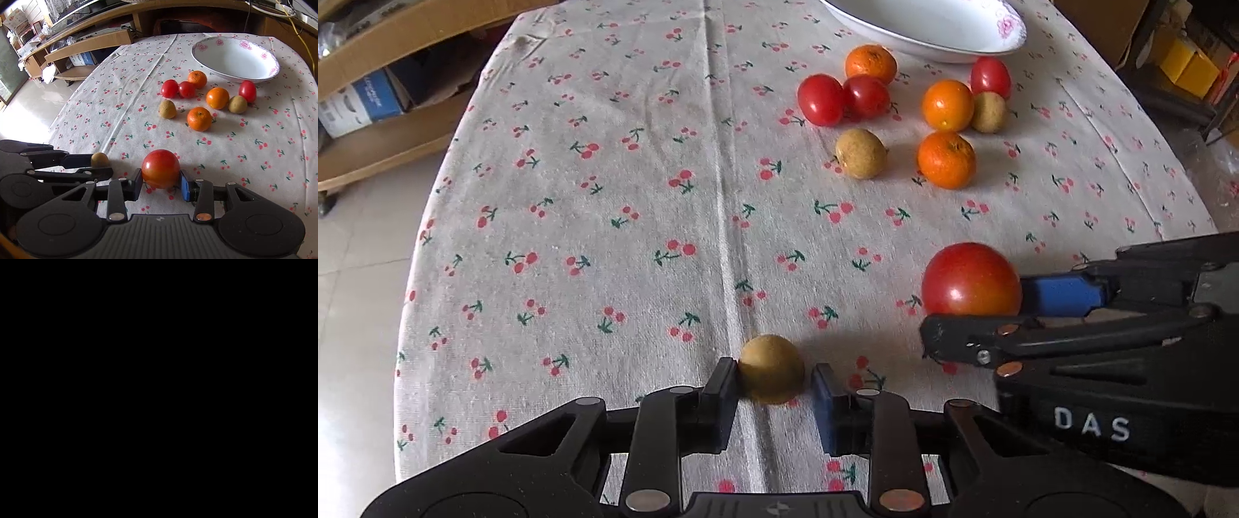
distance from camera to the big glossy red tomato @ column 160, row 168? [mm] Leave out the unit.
127
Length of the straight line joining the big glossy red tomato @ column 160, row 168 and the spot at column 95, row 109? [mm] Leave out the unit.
204
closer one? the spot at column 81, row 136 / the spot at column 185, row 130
spot at column 185, row 130
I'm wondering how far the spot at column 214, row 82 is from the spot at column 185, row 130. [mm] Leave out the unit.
116
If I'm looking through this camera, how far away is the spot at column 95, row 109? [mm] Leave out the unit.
265
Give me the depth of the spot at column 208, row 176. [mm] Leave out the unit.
164
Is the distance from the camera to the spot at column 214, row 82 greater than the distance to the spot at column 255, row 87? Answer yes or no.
yes
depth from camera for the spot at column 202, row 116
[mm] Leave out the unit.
180
